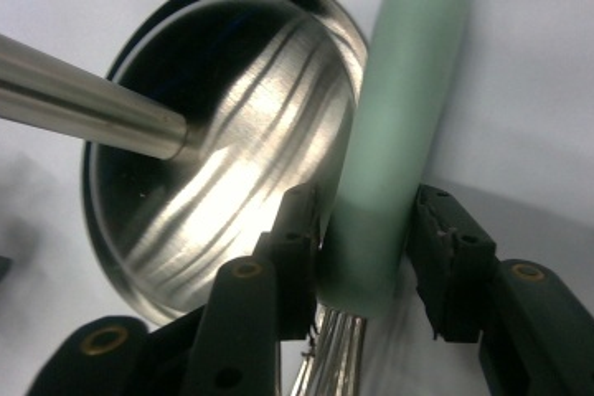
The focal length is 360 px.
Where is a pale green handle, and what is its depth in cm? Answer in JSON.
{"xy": [418, 28], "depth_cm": 8.1}
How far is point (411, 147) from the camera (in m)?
0.085
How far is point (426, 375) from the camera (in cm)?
10.5
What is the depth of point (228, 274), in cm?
6.7
